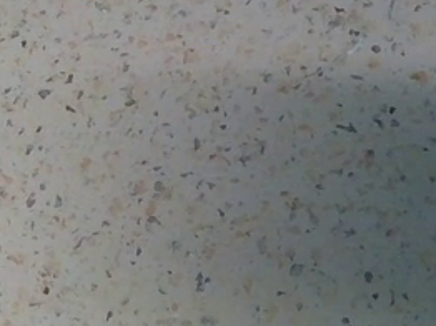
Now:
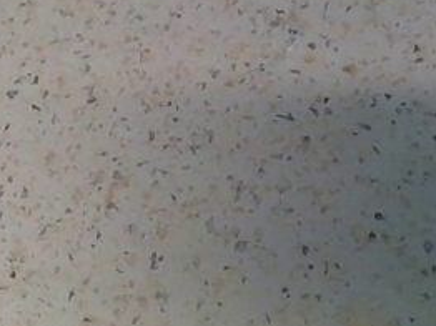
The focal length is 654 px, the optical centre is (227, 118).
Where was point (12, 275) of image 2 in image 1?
[45, 291]
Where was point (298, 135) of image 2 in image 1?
[361, 149]
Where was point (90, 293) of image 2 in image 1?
[130, 314]
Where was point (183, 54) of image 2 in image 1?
[232, 54]
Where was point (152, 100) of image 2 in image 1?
[197, 105]
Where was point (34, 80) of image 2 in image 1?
[68, 79]
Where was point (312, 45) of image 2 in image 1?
[376, 49]
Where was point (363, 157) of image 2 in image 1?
[434, 175]
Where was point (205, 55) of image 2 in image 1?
[256, 57]
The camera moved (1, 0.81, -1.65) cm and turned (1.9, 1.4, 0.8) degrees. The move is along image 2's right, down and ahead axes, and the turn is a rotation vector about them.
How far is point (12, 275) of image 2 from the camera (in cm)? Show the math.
Same point in image 1: (45, 291)
Lens distortion: small
With the camera's turn undone = (45, 291) rotated by (-1.9, -1.4, -0.8) degrees = (28, 318)
Parallax in y = 318 - 275 = 43 px
Pixels from centre = 318 - 118 = 200 px
Depth = (focal length * move down - pixels from centre * move ahead) / parallax = (654 * 0.81 - 200 * (-1.65)) / 43 = (529.74 - (-330)) / 43 = 859.74 / 43 = 20.0 cm
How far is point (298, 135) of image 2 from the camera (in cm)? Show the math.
Same point in image 1: (361, 149)
Lens distortion: small
With the camera's turn undone = (361, 149) rotated by (-1.9, -1.4, -0.8) degrees = (345, 169)
Parallax in x = 345 - 298 = 47 px
Pixels from centre = 345 - 227 = 118 px
Depth = (focal length * move right - pixels from centre * move ahead) / parallax = (654 * 1 - 118 * (-1.65)) / 47 = (654 - (-194.7)) / 47 = 848.7 / 47 = 18.1 cm
